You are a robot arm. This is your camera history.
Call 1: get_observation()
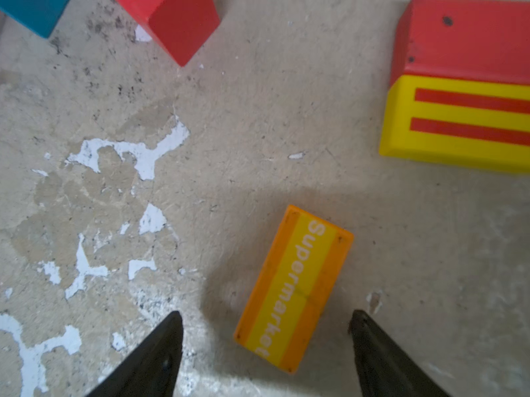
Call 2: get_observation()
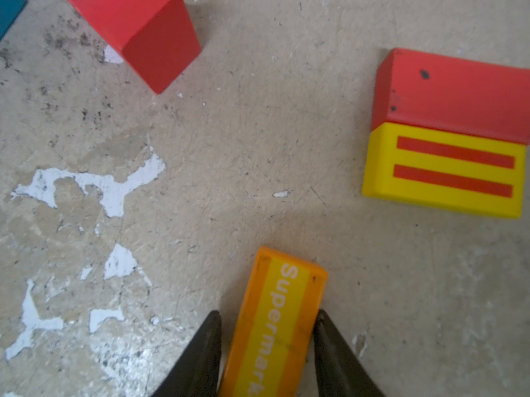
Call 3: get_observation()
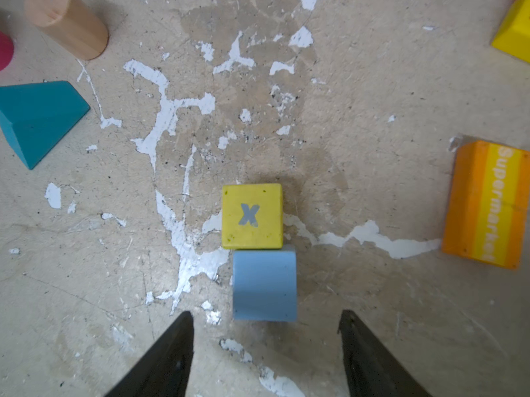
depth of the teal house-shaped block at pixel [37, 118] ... 13.5 centimetres.
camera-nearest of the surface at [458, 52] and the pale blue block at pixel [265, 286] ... The pale blue block at pixel [265, 286].
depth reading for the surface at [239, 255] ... 10.8 centimetres.
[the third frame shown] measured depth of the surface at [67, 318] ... 14.3 centimetres.
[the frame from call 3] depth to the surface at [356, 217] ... 13.2 centimetres.
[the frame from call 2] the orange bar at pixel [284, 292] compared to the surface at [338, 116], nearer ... The orange bar at pixel [284, 292].
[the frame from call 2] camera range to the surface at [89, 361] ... 9.9 centimetres.
